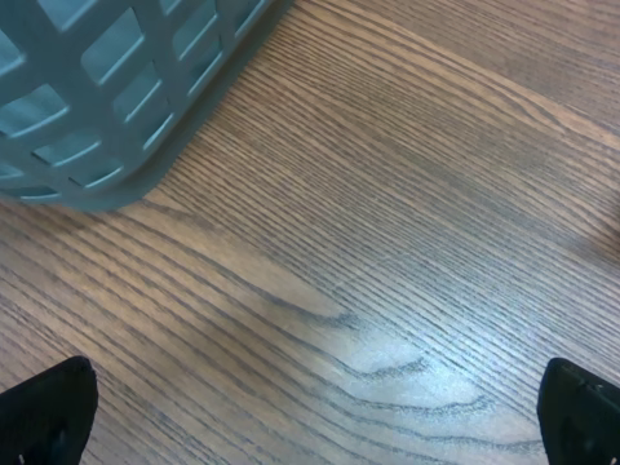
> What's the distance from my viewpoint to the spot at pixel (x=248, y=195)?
Estimated at 21.3 cm.
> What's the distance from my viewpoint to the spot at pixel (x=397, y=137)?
Estimated at 22.4 cm.
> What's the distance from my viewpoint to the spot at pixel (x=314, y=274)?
Estimated at 20.0 cm.
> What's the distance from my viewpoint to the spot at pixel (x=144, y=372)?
Estimated at 18.5 cm.
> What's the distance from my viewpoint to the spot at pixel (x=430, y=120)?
Estimated at 22.7 cm.
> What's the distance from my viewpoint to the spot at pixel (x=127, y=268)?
Estimated at 20.1 cm.
